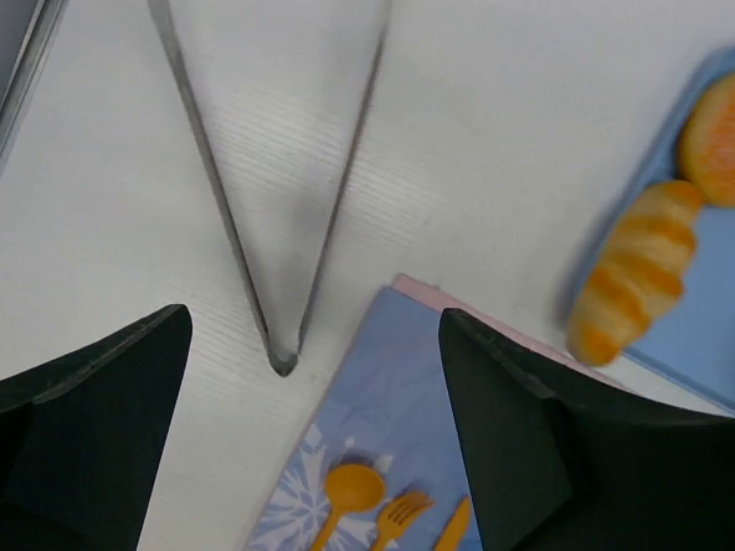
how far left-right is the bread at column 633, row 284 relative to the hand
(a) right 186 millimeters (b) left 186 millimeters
a
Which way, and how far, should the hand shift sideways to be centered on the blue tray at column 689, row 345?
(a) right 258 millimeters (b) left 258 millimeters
a
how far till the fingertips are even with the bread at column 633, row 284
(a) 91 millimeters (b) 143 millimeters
a
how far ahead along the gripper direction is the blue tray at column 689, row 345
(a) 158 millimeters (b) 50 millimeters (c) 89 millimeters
c
